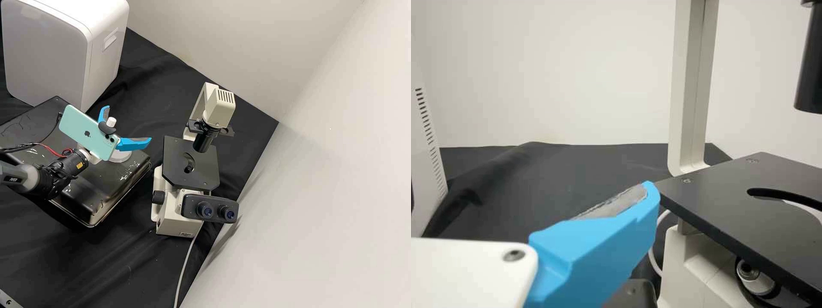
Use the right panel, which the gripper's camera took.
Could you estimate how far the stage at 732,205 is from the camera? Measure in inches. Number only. 9.6
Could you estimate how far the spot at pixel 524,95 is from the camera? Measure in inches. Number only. 38.2
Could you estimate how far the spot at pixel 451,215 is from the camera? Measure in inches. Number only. 22.7
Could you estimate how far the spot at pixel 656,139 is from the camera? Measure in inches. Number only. 39.0
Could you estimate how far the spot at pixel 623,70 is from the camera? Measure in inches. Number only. 36.0
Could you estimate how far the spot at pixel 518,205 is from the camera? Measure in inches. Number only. 25.3
